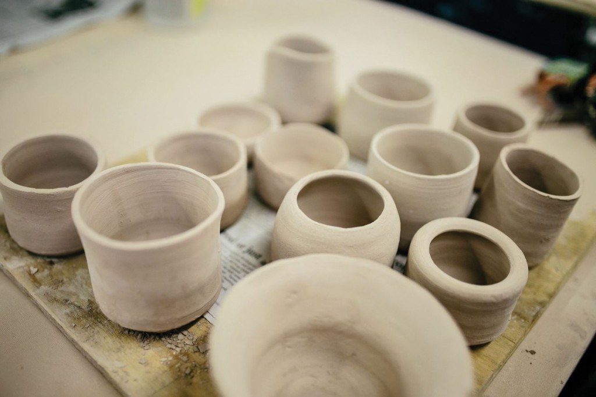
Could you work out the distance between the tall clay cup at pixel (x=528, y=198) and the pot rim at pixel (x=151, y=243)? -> 10.7 inches or so.
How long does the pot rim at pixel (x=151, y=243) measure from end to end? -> Roughly 3.5 inches at its longest.
